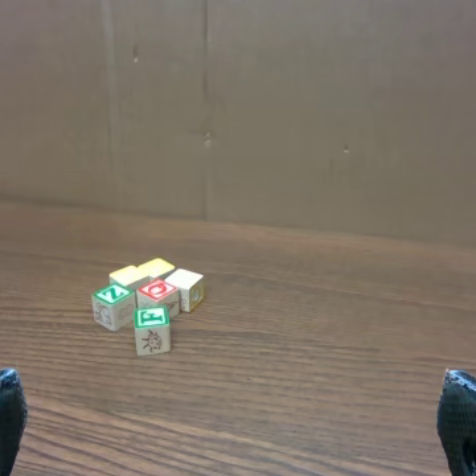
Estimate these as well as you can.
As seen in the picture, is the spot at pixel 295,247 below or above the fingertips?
Above.
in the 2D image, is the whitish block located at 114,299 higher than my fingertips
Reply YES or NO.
YES.
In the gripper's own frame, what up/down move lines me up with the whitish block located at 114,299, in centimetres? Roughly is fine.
15 cm down.
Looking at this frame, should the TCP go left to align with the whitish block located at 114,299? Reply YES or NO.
YES.
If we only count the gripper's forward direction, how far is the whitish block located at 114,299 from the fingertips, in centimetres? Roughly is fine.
Approx. 27 cm.
